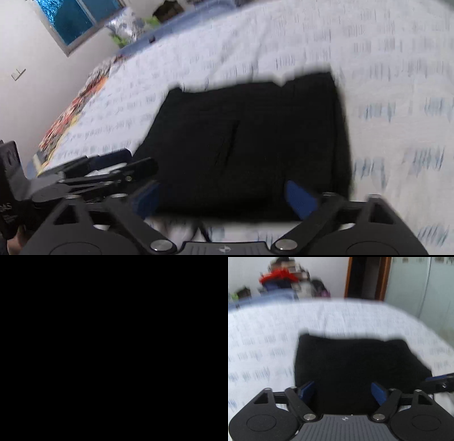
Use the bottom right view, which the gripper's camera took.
how far away is the white patterned bed sheet at (259, 347) from the camera in this shot
Use cm. Answer in JSON.
Answer:
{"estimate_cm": 26.0}
Quick one: depth of the dark doorway at (365, 272), in cm? Answer in JSON.
Answer:
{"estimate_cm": 316.0}
How far would I have to move to get from the dark doorway at (365, 272) to the white patterned bed sheet at (259, 347) in a straight line, in cm? Answer in JSON.
Answer:
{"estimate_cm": 392.0}
Give me the depth of the surface at (258, 354). Use cm. Answer in JSON.
Answer:
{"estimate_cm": 23.5}
Is the camera more than 28 centimeters away from the surface at (368, 314)? Answer in JSON.
Answer:
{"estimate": true}
Who's closer to the camera, the surface at (293, 369) or the surface at (376, 324)? Answer in JSON.
Answer:
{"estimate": "surface at (293, 369)"}
